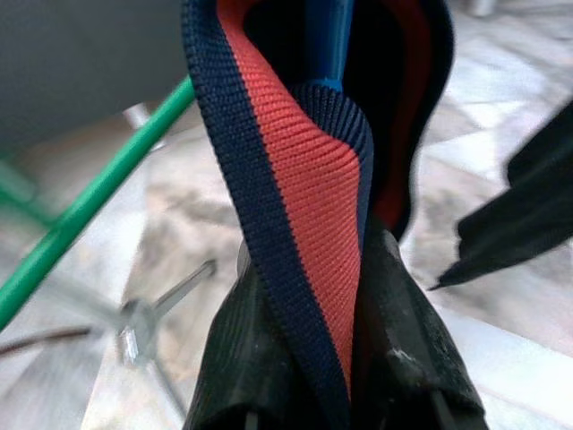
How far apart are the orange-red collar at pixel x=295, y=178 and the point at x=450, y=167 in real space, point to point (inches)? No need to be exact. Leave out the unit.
38
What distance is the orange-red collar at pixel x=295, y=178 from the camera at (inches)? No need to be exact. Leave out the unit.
2
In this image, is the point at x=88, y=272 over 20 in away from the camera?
Yes.
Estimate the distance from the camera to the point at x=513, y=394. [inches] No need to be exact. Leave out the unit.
26
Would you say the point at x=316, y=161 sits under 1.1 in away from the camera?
No.
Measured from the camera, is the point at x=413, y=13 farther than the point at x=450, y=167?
No.
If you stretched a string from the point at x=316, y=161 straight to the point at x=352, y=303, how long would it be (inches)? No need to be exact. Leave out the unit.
1
